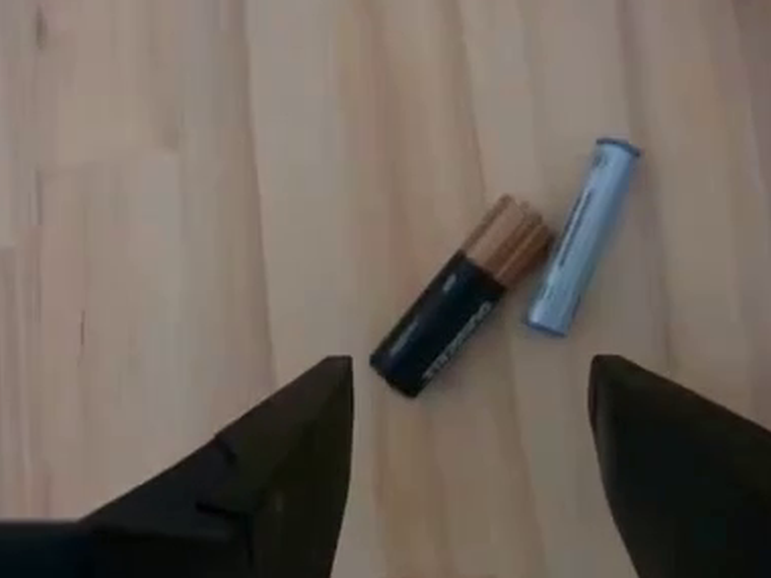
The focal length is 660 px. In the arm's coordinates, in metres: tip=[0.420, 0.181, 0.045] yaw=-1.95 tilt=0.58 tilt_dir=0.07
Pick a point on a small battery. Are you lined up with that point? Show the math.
Small battery: pixel (597, 205)
Spot straight below the gripper: (497, 385)
Error right in the image ~ 0.023 m
Error up in the image ~ 0.036 m
Image right, in the arm's axes = (cos(yaw), sin(yaw)) = (cos(-1.95), sin(-1.95)) = (-0.370, -0.929)
Image up, in the arm's axes = (-sin(yaw), cos(yaw)) = (0.929, -0.370)
Move = error right * image right + error up * image up = 0.023 * (-0.370, -0.929) + 0.036 * (0.929, -0.370) = (0.025, -0.035) m
Goal = tip + move = (0.420, 0.181) + (0.025, -0.035) = (0.445, 0.146) m
Distance to move = sqrt(0.025**2 + (-0.035)**2) = 0.043 m
Lined up (within 0.02 m)? 0.043 >= 0.02, so no
